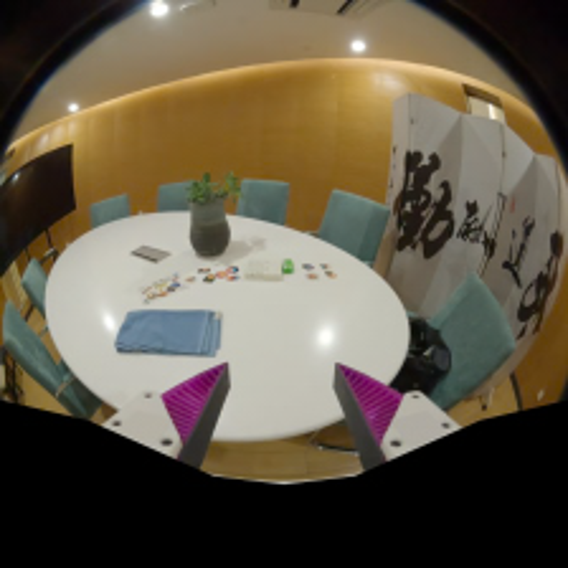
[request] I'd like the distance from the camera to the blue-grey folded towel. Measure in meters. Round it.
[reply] The depth is 0.6 metres.
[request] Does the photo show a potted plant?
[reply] yes
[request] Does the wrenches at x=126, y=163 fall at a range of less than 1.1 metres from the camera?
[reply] I can't see the wrenches here.
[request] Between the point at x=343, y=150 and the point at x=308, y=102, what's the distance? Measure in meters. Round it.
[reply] Straight line: 0.8 metres.
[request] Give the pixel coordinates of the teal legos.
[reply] I don't see any teal legos in this image.
